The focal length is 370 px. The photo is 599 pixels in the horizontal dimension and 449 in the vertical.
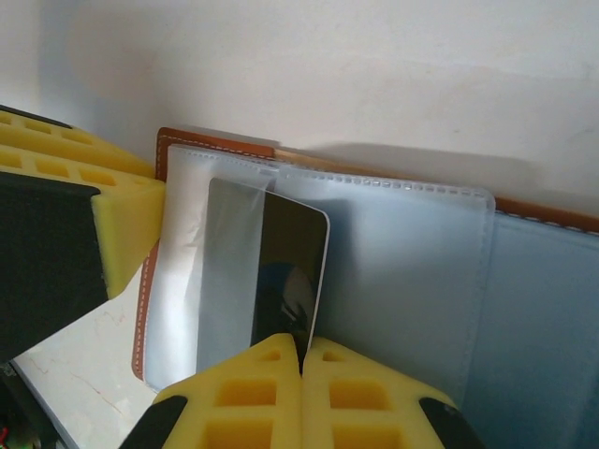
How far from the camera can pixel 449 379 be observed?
7.8 centimetres

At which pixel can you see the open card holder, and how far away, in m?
[225,142], 0.118 m

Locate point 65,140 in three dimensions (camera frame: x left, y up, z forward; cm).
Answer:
(7.9, 2.9, 12.4)

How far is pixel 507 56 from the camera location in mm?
69

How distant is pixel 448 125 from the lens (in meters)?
0.076

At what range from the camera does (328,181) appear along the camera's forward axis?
91mm

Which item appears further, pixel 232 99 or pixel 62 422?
pixel 62 422

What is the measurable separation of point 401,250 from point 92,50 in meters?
0.170

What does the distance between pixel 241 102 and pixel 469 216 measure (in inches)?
2.93

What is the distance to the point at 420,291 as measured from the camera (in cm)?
8.0

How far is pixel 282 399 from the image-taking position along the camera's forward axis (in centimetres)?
6.3

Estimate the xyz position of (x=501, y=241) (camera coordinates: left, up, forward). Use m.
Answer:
(-0.039, -0.003, 0.070)

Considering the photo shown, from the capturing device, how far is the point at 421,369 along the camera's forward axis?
0.082 meters

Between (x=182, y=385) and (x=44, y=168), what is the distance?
0.242ft

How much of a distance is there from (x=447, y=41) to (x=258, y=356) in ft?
0.252

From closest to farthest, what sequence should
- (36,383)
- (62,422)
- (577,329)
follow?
(577,329), (62,422), (36,383)

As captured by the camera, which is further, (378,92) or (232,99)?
(232,99)

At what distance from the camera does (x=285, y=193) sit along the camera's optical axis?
0.099m
